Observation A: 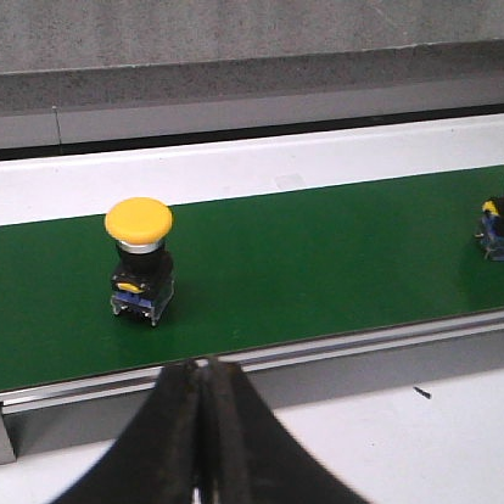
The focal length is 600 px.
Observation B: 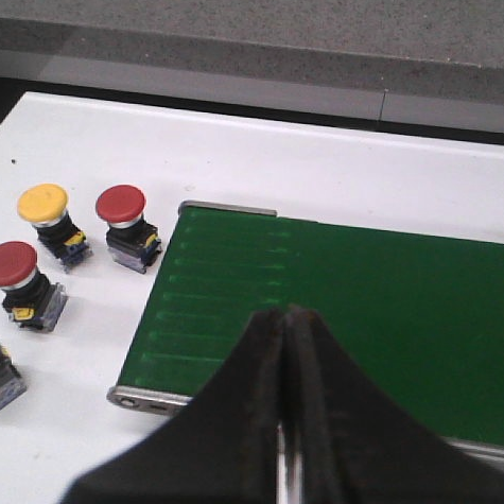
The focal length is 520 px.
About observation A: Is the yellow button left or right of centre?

left

